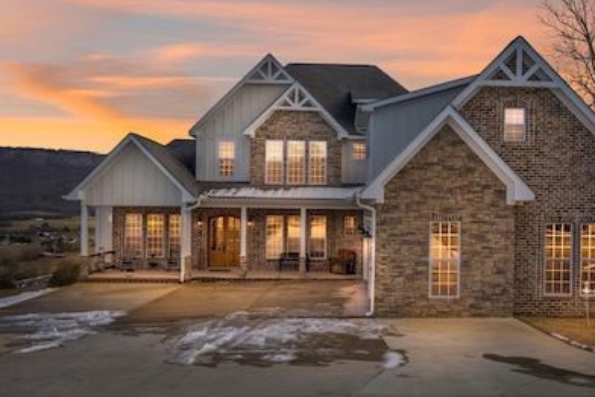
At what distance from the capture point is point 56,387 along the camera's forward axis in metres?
11.9

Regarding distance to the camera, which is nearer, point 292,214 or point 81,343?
point 81,343

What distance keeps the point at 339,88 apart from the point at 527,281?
684 inches

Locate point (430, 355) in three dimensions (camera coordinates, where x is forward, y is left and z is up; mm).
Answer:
(13824, -2737, -3243)

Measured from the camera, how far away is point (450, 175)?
18.3m

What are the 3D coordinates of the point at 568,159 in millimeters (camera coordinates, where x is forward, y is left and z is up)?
(18999, -7783, 1122)

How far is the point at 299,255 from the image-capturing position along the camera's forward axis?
96.1 feet

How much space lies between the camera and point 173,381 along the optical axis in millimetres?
12078

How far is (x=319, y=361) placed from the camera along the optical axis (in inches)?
530

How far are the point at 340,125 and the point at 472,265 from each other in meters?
12.9

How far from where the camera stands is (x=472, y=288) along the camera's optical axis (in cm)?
1842

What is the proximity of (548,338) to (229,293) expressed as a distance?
1199 cm

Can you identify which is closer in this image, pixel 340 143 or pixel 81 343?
pixel 81 343

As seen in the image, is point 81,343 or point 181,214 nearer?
point 81,343

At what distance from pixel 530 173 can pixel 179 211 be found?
1594cm

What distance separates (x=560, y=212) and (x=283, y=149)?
46.4ft

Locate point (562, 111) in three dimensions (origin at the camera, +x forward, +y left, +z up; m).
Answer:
(19.15, -7.65, 2.54)

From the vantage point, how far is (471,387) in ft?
36.7

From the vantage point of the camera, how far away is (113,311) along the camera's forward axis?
67.5 ft

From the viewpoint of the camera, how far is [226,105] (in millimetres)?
30650

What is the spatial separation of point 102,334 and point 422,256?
27.7 ft

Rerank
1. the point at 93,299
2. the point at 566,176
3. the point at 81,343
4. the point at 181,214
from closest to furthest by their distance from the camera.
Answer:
the point at 81,343, the point at 566,176, the point at 93,299, the point at 181,214

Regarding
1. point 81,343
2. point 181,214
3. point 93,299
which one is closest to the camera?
point 81,343
